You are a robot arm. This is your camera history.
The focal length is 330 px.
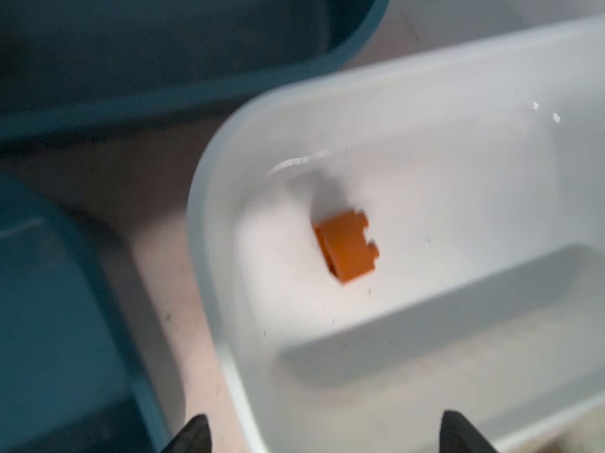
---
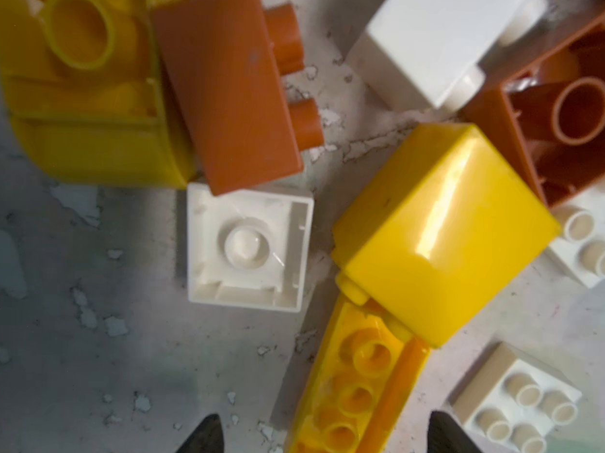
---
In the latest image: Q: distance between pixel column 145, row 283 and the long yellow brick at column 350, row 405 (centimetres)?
approx 7.6 centimetres
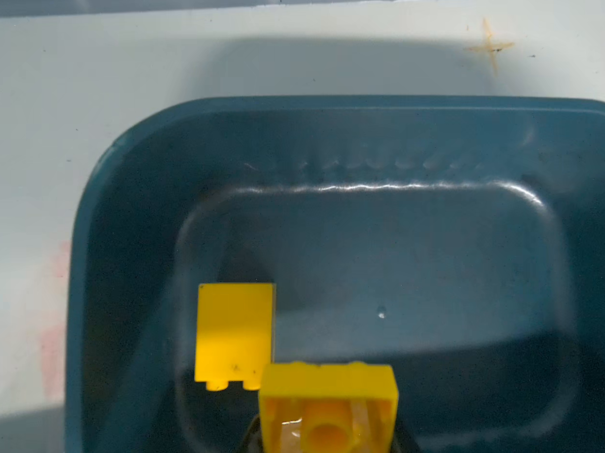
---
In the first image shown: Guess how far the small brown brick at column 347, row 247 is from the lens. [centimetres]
Looks like 15.8 centimetres.
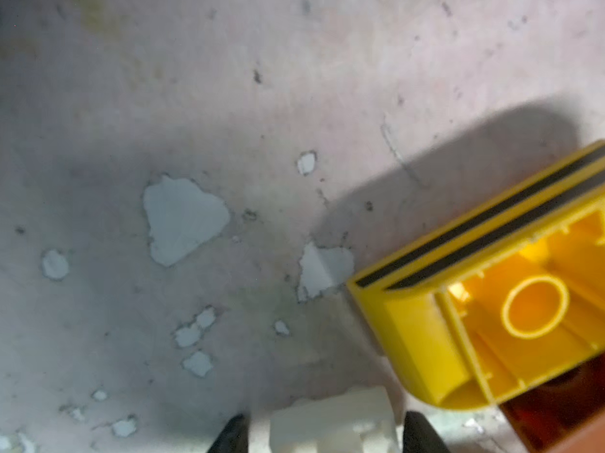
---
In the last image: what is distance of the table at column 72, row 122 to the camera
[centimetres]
Its depth is about 7.1 centimetres.
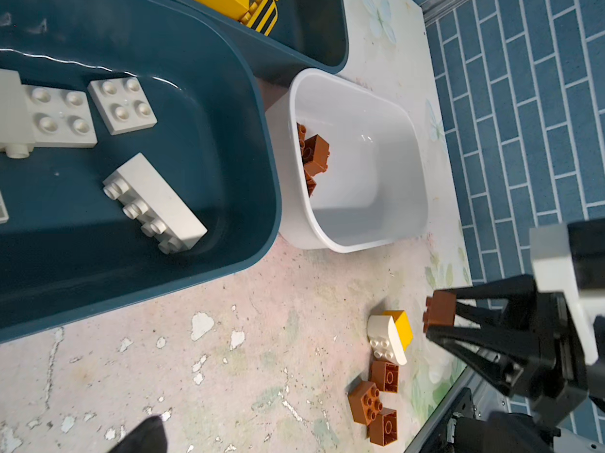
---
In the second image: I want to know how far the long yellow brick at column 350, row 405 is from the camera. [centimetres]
10.3 centimetres.
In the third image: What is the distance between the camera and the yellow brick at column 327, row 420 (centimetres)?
Its depth is about 6.7 centimetres.
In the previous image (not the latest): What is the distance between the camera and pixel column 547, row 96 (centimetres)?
6.9 centimetres, roughly.
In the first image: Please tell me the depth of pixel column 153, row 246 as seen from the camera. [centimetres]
I'd estimate 17.8 centimetres.
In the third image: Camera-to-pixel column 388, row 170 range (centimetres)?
Its depth is about 17.7 centimetres.
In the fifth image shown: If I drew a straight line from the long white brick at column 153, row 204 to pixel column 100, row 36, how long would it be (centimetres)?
Close to 10.3 centimetres.
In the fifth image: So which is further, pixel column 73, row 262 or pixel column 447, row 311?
I think pixel column 447, row 311.
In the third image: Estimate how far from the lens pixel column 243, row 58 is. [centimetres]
Its depth is about 20.4 centimetres.
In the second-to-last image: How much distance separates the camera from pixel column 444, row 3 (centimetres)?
I'd say 6.4 centimetres.
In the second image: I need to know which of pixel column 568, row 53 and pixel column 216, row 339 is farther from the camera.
The more distant is pixel column 216, row 339.
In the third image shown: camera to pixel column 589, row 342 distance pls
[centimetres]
16.5 centimetres from the camera.
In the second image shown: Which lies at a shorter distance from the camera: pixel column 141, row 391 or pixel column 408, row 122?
Looks like pixel column 408, row 122.
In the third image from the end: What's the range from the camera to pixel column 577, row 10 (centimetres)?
21.8 centimetres.
